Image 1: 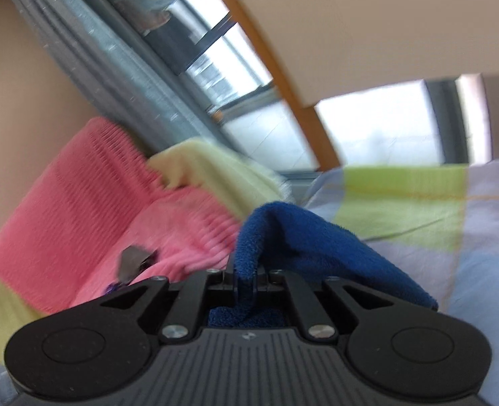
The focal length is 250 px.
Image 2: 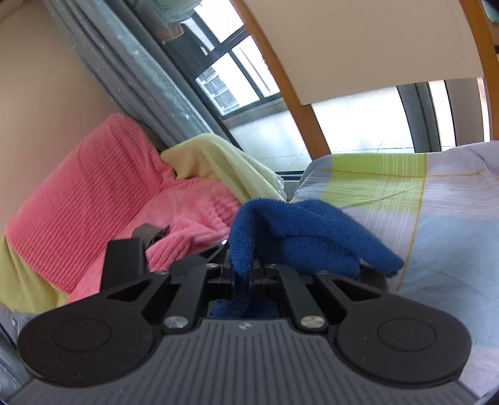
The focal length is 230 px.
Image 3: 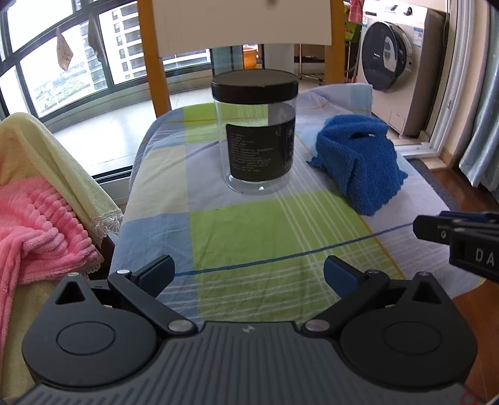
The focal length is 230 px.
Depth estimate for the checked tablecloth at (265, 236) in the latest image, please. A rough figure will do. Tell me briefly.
Its depth is about 22cm.
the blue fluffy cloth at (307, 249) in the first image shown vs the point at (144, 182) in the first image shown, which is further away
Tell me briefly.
Probably the point at (144, 182) in the first image shown.
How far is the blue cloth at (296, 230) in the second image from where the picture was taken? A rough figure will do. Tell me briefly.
About 13cm.
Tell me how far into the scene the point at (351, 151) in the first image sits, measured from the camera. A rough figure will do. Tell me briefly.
134cm from the camera.
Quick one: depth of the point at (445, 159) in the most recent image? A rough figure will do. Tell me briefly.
I'd say 101cm.
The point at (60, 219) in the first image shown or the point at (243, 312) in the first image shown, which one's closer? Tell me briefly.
The point at (243, 312) in the first image shown is closest.
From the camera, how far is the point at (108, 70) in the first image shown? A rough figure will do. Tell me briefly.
It's roughly 72cm from the lens.
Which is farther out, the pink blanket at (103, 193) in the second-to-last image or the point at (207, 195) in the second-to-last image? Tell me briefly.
Probably the pink blanket at (103, 193) in the second-to-last image.
